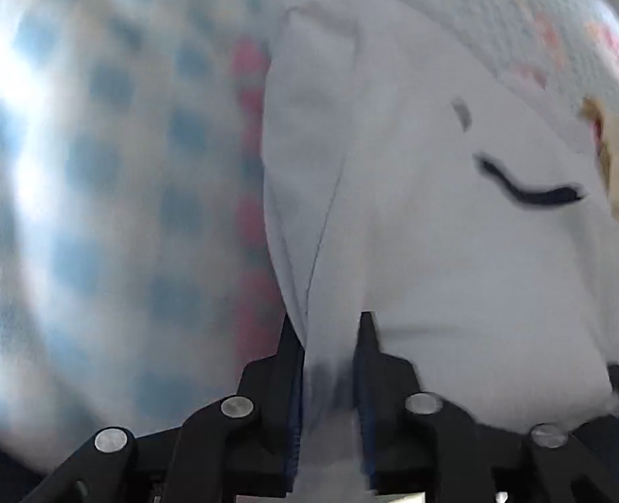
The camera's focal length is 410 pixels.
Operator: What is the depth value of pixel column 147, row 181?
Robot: about 0.121 m
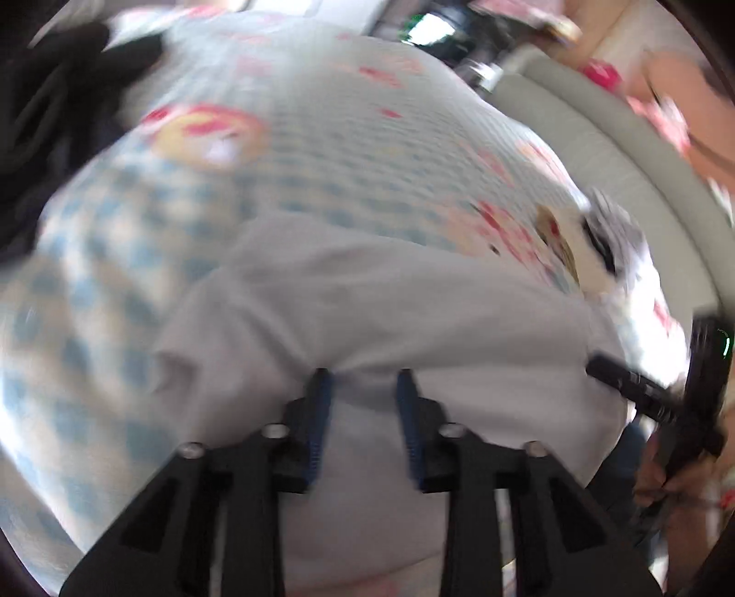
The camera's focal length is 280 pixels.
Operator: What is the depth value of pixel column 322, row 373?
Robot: about 0.108 m
